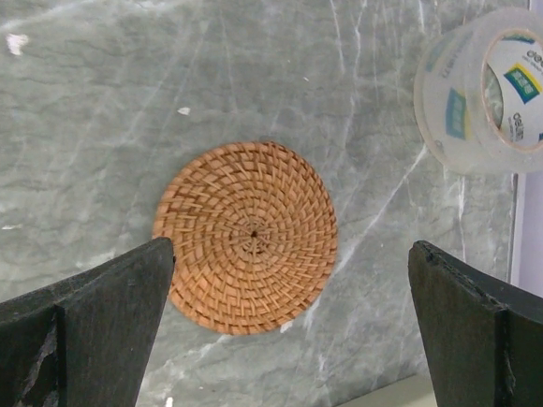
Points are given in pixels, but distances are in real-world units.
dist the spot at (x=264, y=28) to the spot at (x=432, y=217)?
17.0cm.

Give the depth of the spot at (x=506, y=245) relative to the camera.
31.4cm.

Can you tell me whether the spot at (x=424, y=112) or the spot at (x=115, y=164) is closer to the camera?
The spot at (x=115, y=164).

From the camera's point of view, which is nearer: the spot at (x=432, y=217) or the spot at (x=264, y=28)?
The spot at (x=264, y=28).

